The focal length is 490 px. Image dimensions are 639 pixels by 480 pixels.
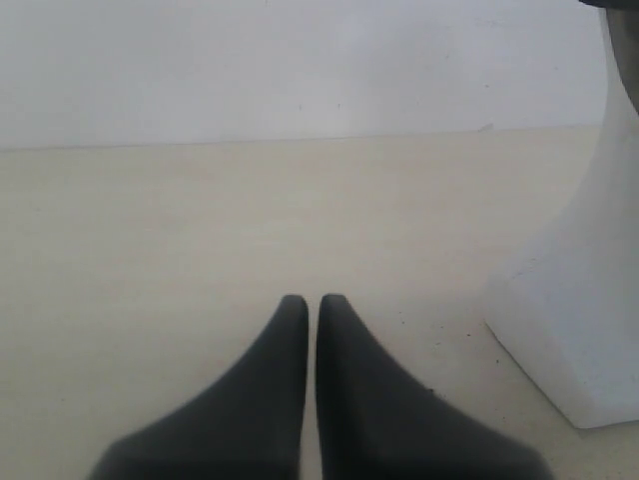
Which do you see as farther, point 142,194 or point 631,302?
point 142,194

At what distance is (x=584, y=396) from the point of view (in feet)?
1.018

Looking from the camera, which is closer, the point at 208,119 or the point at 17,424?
the point at 17,424

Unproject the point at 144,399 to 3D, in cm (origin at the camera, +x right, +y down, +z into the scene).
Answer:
(-11.6, 12.2, 33.3)

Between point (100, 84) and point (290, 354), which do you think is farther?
point (100, 84)

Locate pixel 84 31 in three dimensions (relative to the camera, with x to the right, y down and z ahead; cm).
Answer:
(-26.0, -20.8, 55.5)

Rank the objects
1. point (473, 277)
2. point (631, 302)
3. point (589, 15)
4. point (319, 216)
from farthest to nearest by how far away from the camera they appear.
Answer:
point (589, 15)
point (319, 216)
point (473, 277)
point (631, 302)

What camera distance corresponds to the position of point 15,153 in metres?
0.632

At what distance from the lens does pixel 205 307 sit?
40.5cm

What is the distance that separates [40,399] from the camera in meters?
0.332

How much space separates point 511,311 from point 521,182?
0.274 meters

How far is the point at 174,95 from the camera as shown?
0.605m

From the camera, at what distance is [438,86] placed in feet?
2.101

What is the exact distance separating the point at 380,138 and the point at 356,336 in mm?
604

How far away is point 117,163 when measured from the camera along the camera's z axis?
24.04 inches

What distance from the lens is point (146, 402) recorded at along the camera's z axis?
1.084ft

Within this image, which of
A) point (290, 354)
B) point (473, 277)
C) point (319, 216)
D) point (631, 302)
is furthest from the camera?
point (319, 216)

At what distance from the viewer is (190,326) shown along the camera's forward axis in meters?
0.387

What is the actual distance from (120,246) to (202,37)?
26.2cm

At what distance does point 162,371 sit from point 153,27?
392mm

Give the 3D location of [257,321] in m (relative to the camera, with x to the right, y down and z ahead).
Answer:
(-0.048, 0.082, 0.388)

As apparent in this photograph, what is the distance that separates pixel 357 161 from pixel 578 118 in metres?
0.328

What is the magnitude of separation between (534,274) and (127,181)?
447 millimetres
